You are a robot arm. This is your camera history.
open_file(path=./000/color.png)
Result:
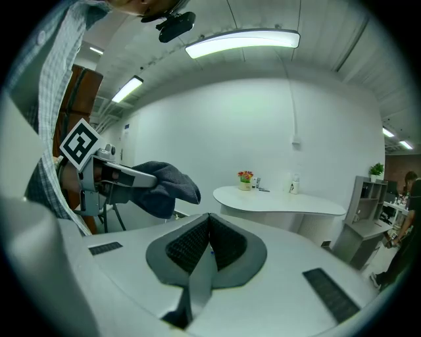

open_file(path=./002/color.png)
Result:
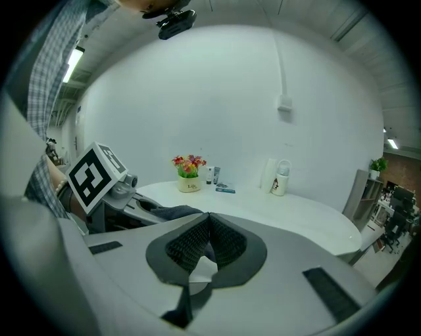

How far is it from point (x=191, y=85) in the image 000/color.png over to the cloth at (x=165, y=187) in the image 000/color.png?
74 in.

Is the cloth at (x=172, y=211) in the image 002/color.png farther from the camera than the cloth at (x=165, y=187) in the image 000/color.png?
Nope.

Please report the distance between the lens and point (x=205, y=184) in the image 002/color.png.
25 in.

